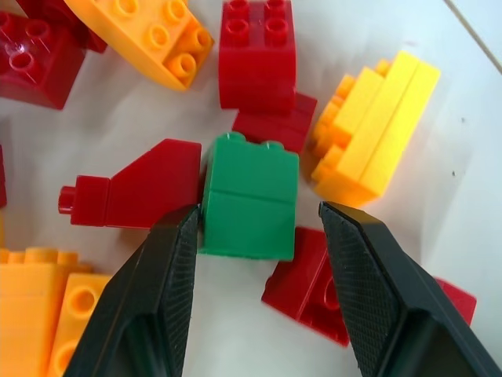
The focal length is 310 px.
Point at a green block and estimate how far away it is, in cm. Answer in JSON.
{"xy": [249, 206], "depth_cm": 10.2}
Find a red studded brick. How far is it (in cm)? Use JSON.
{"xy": [257, 52], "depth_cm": 11.0}
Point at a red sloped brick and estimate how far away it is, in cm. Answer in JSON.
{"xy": [133, 193], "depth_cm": 10.0}
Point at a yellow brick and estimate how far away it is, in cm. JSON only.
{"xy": [372, 130], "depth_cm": 10.6}
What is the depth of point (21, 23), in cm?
11.4
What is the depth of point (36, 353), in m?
0.082
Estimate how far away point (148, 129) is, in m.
0.128
